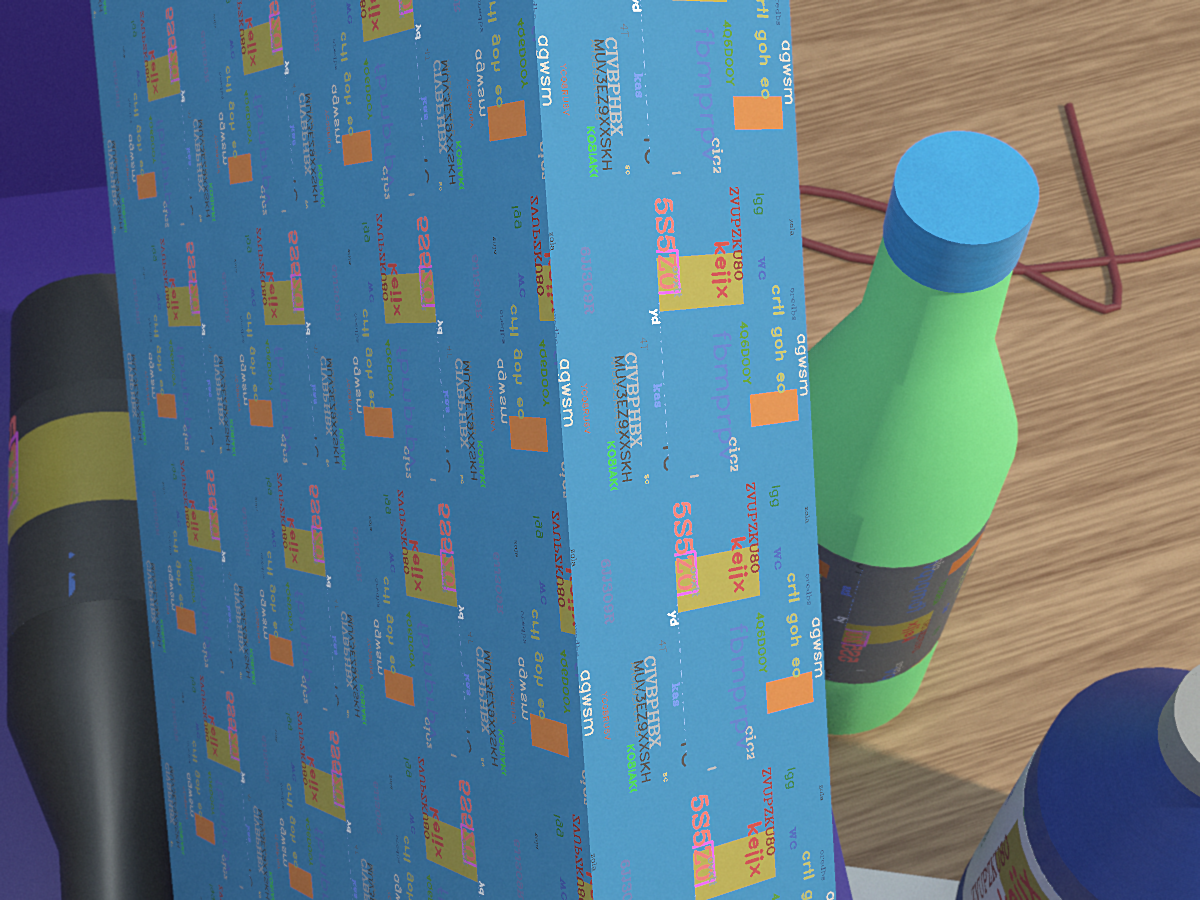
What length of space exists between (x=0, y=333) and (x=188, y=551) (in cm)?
22.3

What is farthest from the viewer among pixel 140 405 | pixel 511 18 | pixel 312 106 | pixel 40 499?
pixel 40 499

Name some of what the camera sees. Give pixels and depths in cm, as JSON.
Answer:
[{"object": "bottle", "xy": [914, 420], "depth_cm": 41.9}]

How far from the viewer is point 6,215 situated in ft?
2.143

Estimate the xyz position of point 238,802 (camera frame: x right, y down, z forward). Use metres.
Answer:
(-0.087, 0.085, 0.436)

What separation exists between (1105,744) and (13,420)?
337mm

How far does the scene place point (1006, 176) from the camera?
1.234 feet

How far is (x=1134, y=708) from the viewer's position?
42.0 centimetres

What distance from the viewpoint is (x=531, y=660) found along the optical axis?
0.321 metres

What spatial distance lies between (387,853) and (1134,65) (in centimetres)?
47.3

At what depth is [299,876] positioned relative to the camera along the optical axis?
1.351ft

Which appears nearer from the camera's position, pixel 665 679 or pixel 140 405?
pixel 665 679

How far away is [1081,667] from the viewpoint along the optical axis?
0.571 meters

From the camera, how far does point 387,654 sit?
1.196ft

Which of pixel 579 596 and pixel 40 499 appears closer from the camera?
pixel 579 596

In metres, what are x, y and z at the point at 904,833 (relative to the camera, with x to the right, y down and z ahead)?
(0.092, 0.115, 0.543)

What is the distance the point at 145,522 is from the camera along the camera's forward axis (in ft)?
1.521

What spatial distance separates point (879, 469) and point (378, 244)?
14.4 cm
